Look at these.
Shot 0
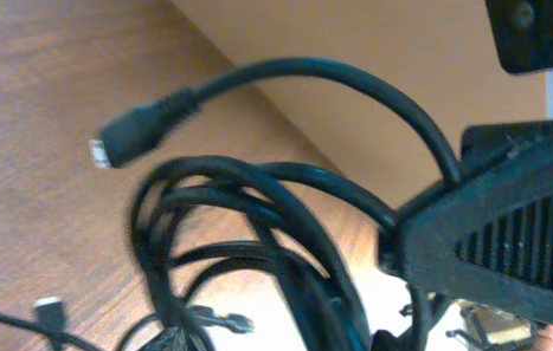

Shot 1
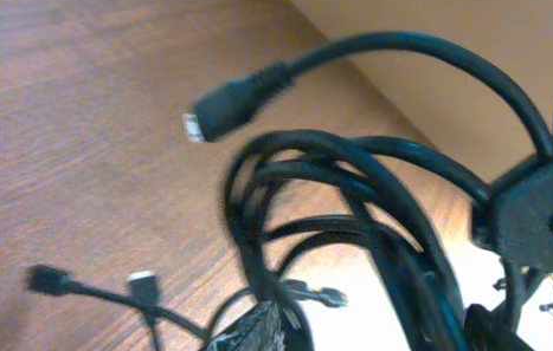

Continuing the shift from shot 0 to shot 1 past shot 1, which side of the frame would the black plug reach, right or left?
right
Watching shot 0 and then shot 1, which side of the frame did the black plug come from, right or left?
left
